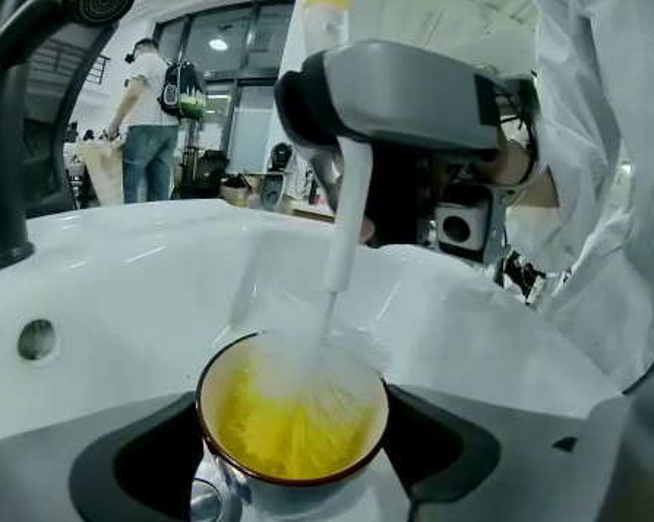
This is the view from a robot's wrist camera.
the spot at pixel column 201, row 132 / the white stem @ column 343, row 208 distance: 190 in
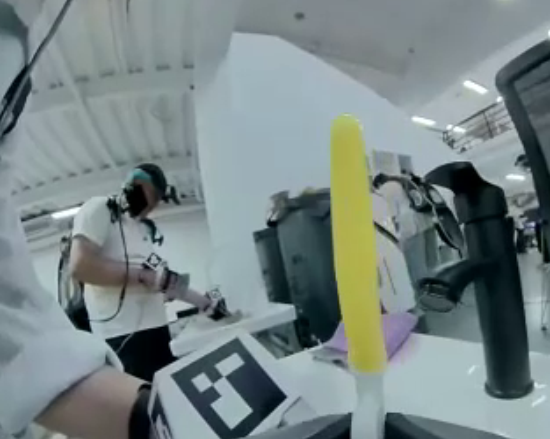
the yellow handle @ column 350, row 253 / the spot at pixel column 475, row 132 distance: 266 in
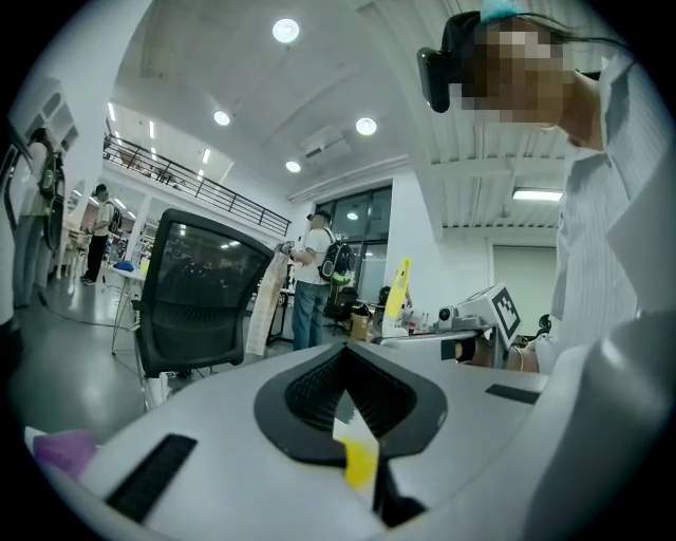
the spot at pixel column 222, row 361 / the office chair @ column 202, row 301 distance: 11 in
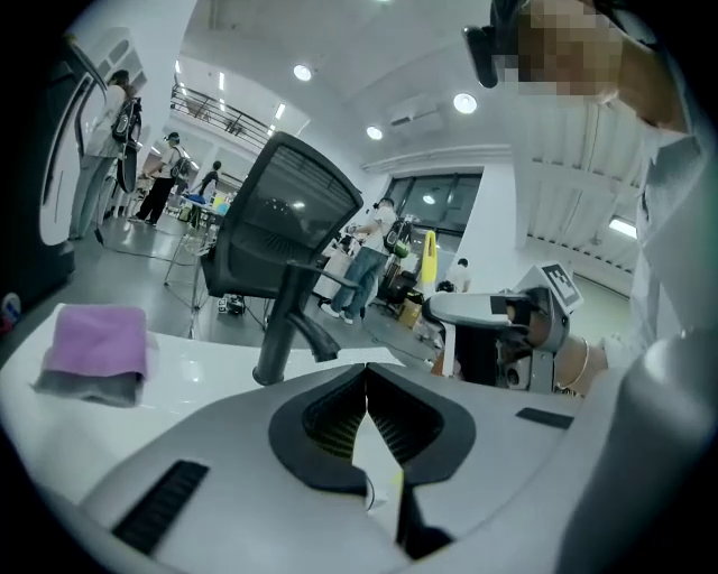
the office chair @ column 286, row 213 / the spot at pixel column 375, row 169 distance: 258 in
